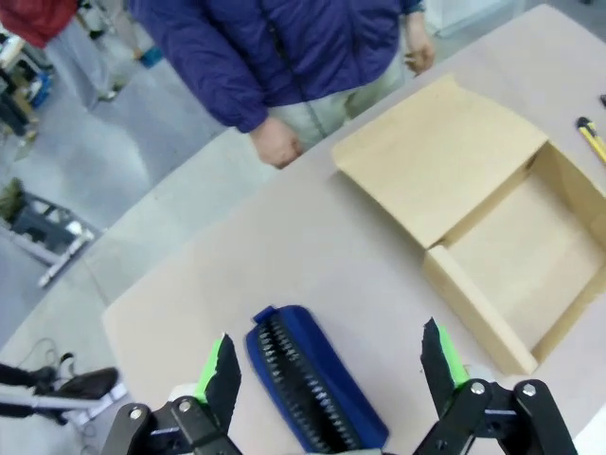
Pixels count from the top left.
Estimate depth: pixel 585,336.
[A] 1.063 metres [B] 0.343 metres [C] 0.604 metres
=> [B] 0.343 metres
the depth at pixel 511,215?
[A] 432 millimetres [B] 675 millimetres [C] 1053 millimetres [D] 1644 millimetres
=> [A] 432 millimetres
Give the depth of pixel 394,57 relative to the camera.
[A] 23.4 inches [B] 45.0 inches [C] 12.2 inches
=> [A] 23.4 inches
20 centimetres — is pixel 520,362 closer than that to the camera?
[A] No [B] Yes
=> [A] No
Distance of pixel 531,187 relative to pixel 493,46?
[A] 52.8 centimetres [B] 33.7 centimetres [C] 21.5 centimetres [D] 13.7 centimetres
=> [B] 33.7 centimetres
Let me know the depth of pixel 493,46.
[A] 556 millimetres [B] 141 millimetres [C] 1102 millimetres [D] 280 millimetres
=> [A] 556 millimetres
